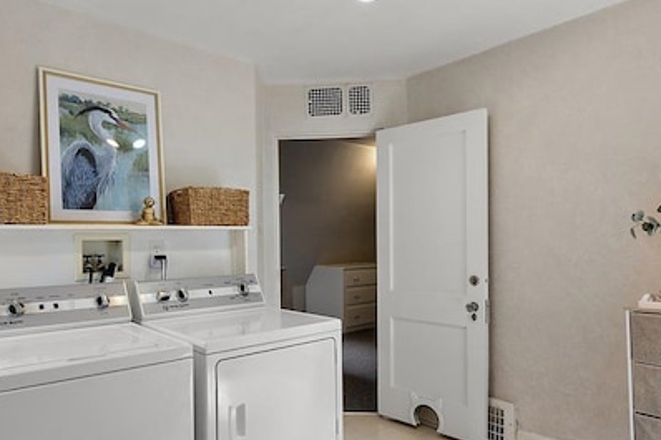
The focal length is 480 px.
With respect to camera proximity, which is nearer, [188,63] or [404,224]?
[188,63]

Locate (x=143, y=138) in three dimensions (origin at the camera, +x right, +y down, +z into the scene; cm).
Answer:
(-94, -40, 236)

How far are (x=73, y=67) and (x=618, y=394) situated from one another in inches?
119

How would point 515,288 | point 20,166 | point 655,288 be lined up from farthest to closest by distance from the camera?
point 515,288 → point 655,288 → point 20,166

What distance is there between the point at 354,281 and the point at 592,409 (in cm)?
365

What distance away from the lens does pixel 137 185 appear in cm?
230

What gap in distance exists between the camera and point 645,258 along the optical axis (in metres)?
2.37

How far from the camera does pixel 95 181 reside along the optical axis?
2158 mm

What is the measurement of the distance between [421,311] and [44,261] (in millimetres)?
2175

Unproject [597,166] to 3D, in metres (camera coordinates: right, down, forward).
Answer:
(1.31, -0.26, 2.54)

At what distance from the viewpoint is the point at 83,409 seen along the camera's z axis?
132cm

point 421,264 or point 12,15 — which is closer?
point 12,15

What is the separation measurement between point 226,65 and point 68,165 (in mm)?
1115

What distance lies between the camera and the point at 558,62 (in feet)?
8.83

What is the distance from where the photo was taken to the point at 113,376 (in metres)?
1.39

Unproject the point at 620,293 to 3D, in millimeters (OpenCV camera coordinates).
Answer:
(1382, 360, 2438)

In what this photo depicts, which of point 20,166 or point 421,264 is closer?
point 20,166

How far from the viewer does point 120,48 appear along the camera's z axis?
234 cm

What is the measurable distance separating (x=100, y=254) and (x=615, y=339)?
8.22 ft

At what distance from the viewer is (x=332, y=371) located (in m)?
2.04

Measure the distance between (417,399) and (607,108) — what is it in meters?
1.96

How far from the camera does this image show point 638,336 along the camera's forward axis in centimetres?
210

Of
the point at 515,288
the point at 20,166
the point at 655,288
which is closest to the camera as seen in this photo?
the point at 20,166
